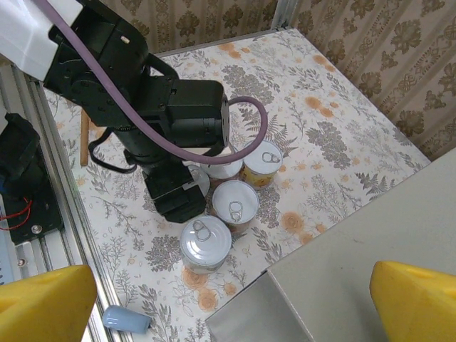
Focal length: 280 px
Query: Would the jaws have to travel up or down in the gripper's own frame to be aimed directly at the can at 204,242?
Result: down
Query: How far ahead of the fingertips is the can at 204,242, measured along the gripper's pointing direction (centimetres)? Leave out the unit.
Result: 25.2
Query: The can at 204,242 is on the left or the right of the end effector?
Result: left
